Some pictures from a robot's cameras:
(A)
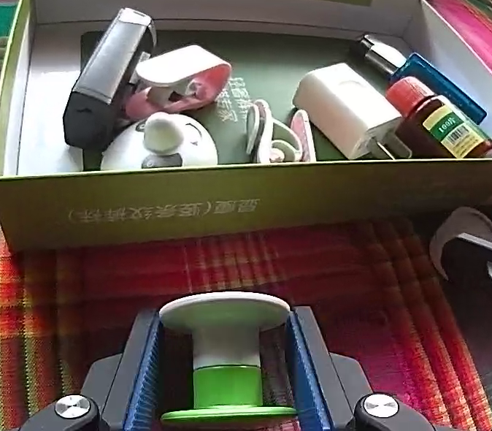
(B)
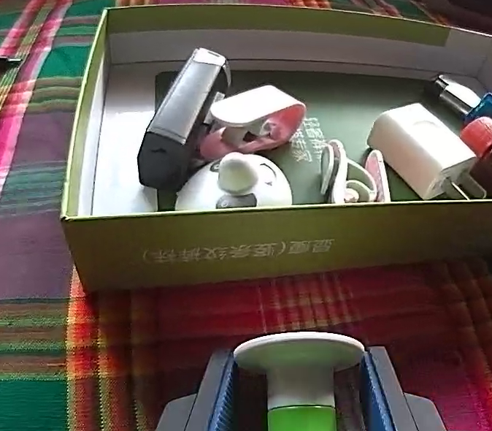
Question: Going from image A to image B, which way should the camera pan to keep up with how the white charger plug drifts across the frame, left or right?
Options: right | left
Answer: right

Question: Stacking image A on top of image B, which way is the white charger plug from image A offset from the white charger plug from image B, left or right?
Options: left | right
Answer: left

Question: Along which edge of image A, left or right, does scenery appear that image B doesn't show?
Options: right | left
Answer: right

